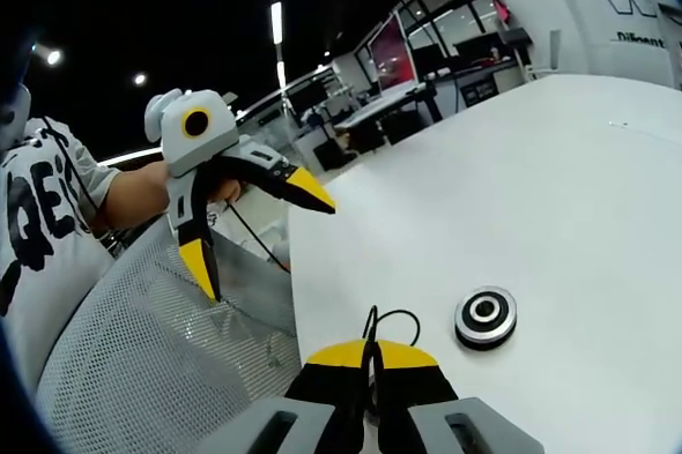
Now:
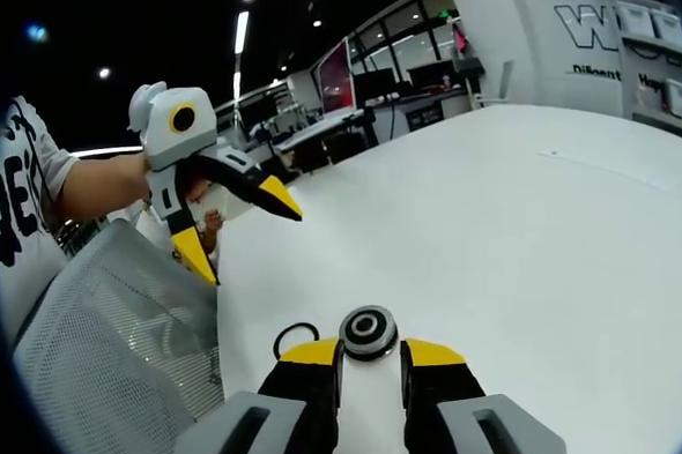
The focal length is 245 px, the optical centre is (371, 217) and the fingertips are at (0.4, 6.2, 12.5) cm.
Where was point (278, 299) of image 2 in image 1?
[339, 290]
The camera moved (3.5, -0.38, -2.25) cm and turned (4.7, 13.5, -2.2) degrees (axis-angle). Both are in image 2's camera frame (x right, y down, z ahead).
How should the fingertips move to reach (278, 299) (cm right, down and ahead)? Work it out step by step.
In image 1: (339, 290)
Lens distortion: too large to triangulate
Depth by eye ≈ 24.1 cm
Right of the camera ≈ -10.2 cm
Down from the camera ≈ 8.9 cm
Offset = (right, down, depth) - fingertips = (-10.2, 8.9, 24.1) - (0.4, 6.2, 12.5) = (-10.6, 2.7, 11.6) cm
Is that point where the fingertips would close? no
